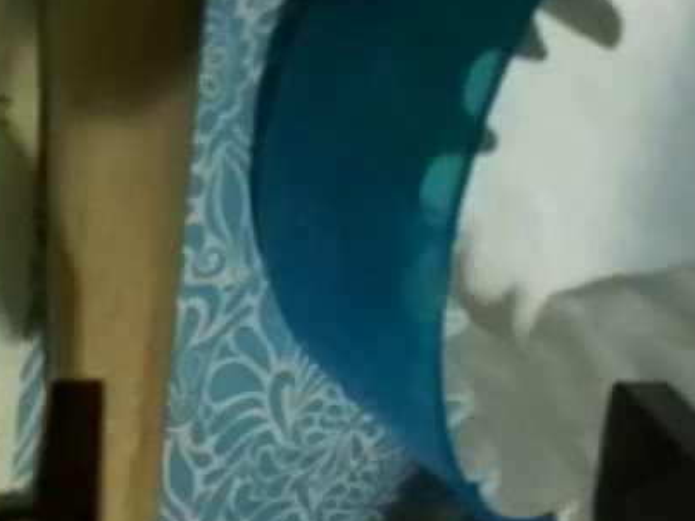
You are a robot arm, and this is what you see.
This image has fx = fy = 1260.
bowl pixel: (375, 144)
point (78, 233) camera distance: 16.8 cm
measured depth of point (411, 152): 18.0 cm
